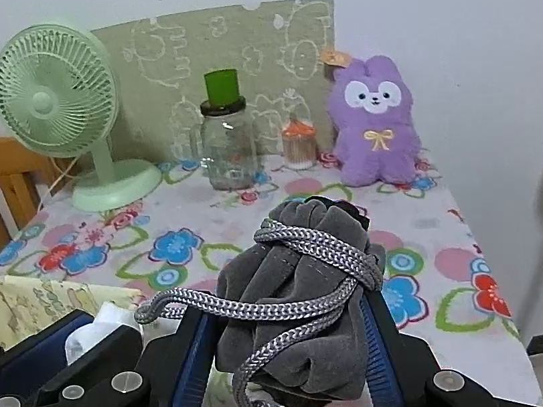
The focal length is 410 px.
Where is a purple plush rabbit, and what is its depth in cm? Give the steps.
Location: (369, 103)
Opposite edges: (336, 127), (410, 117)
Span in pixels = √((410 - 336)² + (127 - 117)²) = 75 px
Real span ≈ 12.1 cm
Distance = focal length · real span / span in pixels = 410 · 12.1 / 75 = 66.1 cm
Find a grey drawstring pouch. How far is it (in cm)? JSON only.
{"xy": [321, 369], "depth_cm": 9.8}
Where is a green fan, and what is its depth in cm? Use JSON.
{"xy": [53, 79], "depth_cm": 49.8}
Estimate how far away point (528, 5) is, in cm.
60.6
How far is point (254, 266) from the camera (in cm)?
12.1
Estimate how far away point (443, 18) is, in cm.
64.1
